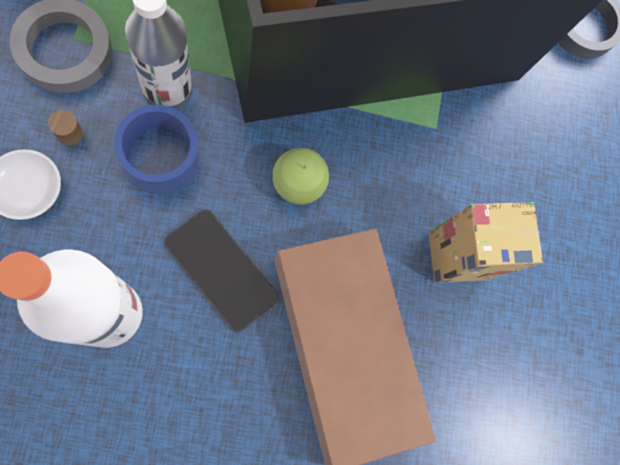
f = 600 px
The bowl at [27, 184] from the bottle at [160, 53], distance? Use a full sentence.
=> The bottle at [160, 53] lies at a distance from the bowl at [27, 184] of about 0.231 m.
I want the one farther from the camera, the bottle at [160, 53] or the spot at pixel [616, 221]. Use a full sentence.
=> Checking the bottle at [160, 53] against the spot at pixel [616, 221], the farther from the camera turns out to be the spot at pixel [616, 221].
Please determine how far apart the spot at pixel [390, 419] and the spot at pixel [390, 411] are. Use a full sentence.
=> The spot at pixel [390, 419] and the spot at pixel [390, 411] are 0.008 m apart.
Distance of the spot at pixel [504, 231] from the lens? Use a full sentence.
=> In this image, the depth of the spot at pixel [504, 231] is roughly 0.619 m.
